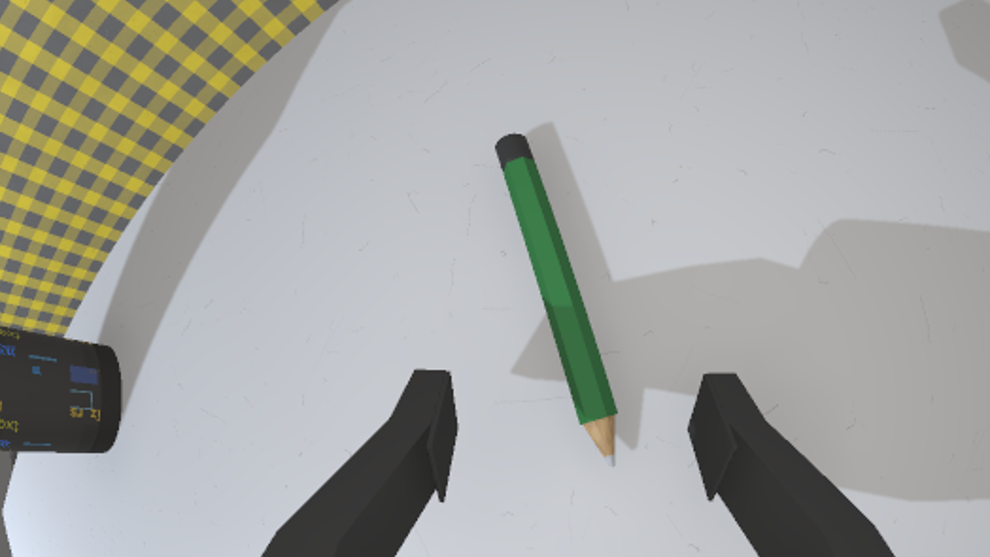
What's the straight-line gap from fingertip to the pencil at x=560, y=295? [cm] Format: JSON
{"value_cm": 3.0}
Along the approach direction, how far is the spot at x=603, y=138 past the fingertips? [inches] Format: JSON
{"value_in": 2.7}
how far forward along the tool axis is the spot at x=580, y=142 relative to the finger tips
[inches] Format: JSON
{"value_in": 2.7}
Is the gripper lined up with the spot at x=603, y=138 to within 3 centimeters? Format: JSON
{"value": false}
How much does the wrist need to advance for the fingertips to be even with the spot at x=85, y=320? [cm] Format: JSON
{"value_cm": 9.4}
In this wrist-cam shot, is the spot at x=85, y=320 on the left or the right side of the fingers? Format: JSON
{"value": "left"}
